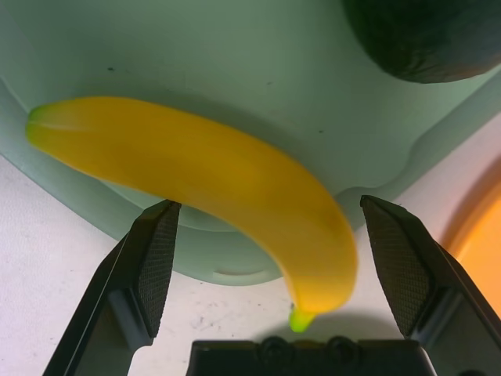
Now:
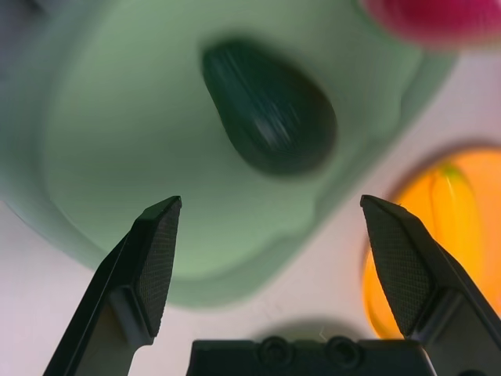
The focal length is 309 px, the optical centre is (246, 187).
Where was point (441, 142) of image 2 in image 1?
out of view
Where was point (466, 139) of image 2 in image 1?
out of view
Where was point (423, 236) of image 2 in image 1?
on the gripper
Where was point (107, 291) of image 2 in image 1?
on the gripper
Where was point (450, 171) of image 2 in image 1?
out of view
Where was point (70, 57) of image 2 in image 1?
out of view
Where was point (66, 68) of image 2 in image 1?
out of view
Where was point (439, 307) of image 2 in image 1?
on the gripper
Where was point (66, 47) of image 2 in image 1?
out of view
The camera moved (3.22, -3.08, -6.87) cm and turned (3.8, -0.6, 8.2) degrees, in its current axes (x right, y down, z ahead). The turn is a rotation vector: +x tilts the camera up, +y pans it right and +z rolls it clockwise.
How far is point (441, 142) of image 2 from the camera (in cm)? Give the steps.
In image 1: out of view, so can't triangulate
Depth by eye ≈ 24.8 cm
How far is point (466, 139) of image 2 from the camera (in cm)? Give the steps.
In image 1: out of view, so can't triangulate
Depth by eye ≈ 25.1 cm
